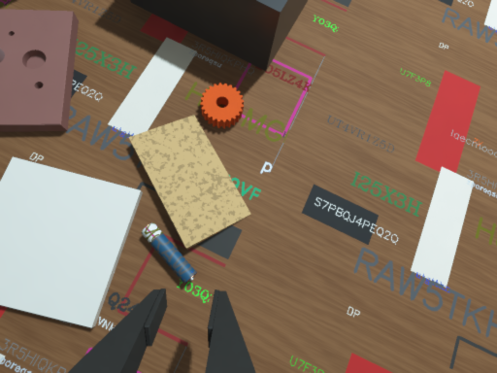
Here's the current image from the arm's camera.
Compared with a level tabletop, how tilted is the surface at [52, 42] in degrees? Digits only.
0

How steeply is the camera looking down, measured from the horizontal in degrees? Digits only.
74

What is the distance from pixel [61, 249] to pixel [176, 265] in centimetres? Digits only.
7.3

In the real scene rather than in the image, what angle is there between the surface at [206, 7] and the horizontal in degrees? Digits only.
90

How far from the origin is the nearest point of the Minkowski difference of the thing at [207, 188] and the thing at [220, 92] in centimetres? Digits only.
0.5

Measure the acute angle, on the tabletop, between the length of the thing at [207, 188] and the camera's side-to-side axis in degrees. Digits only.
60

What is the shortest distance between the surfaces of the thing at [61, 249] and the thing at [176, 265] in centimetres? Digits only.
1.0

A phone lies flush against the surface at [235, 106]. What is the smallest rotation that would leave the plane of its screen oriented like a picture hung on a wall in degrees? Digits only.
89

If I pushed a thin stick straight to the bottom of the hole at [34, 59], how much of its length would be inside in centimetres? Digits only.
0.5

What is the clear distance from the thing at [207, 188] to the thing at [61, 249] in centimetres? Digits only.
0.9

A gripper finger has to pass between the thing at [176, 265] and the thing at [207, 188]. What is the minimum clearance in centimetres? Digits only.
0.5

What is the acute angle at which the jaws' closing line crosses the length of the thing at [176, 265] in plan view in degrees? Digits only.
46

